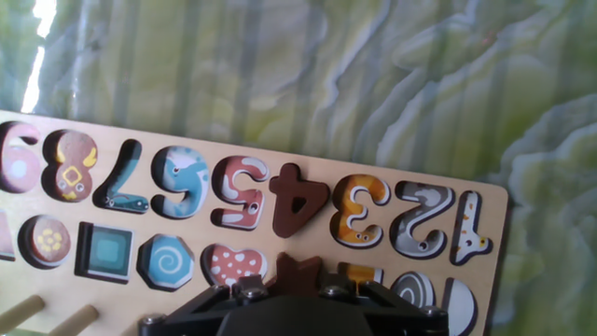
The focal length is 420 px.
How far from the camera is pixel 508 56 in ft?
0.86

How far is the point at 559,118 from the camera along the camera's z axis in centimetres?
26.4

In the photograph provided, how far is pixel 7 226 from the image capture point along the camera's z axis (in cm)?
28.5

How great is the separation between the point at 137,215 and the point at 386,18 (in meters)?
0.20

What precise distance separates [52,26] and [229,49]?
4.67 inches

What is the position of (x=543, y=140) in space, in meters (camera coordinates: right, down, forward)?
(0.152, -0.015, 0.266)

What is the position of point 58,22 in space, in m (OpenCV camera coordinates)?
(-0.160, -0.093, 0.279)

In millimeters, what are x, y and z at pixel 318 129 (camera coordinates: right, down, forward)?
(11, -23, 274)

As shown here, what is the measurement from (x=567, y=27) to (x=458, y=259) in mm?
159

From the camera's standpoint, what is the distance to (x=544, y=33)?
26.2cm

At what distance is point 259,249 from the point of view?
27.5 cm

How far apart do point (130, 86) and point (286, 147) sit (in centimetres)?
11.1

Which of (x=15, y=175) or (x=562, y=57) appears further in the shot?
(x=15, y=175)

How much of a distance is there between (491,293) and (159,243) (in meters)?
0.22

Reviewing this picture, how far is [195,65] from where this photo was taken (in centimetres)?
27.6

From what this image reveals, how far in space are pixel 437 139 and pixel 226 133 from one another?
13.7cm

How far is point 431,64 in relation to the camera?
0.875 ft

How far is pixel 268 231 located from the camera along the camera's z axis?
0.899ft

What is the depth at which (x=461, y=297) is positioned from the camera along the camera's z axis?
27.1cm
